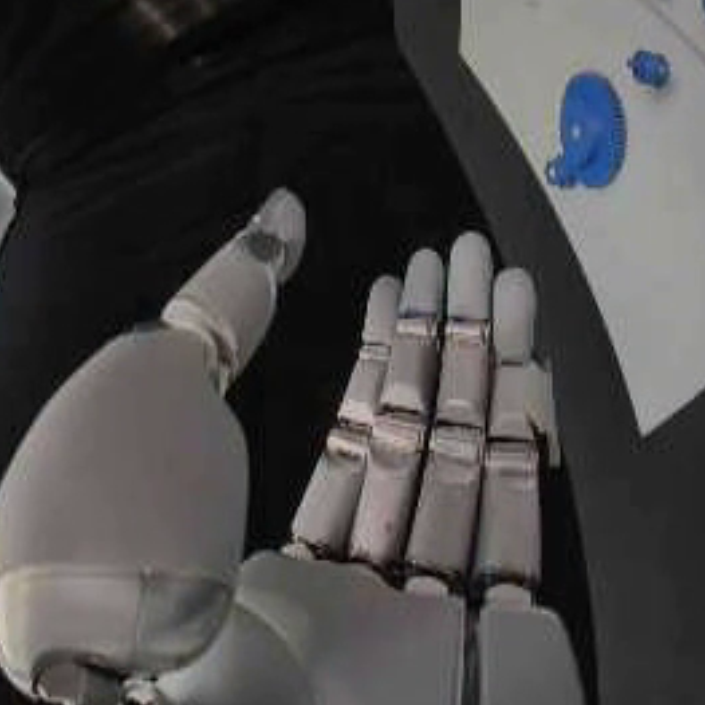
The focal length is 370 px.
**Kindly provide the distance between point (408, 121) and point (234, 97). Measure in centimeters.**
Straight line: 56.7 centimeters.

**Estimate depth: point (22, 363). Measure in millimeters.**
It's about 871 millimeters away.

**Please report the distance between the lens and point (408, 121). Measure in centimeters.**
83.1 centimeters or so.

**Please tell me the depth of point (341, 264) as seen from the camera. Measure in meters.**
Estimated at 0.747 meters.

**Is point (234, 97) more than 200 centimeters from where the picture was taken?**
no

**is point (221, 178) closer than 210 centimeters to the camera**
yes

